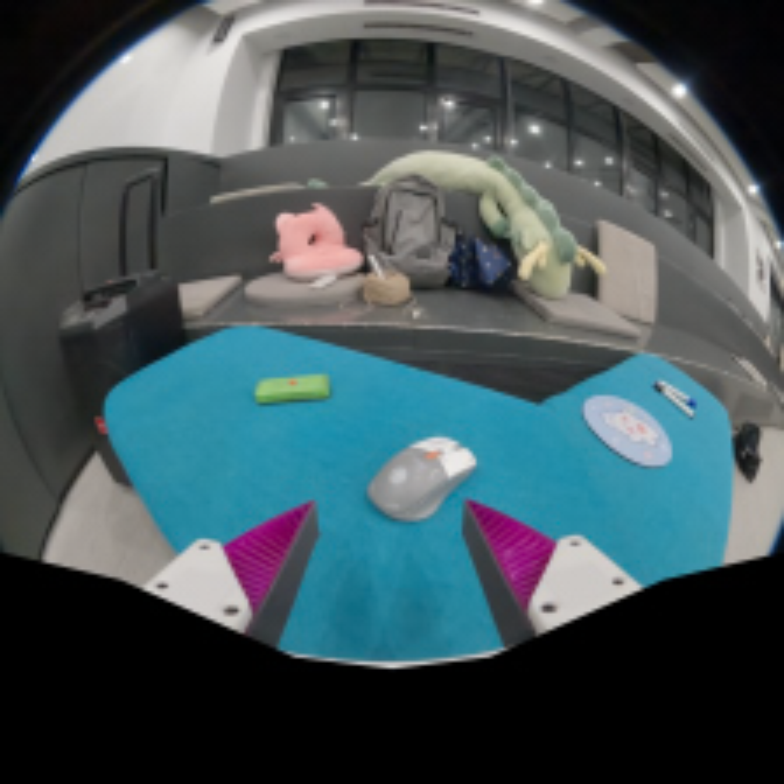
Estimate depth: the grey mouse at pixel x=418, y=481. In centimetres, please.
27.5 cm or so.
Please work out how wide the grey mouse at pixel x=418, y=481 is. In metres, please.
About 0.063 m, judging by the image.
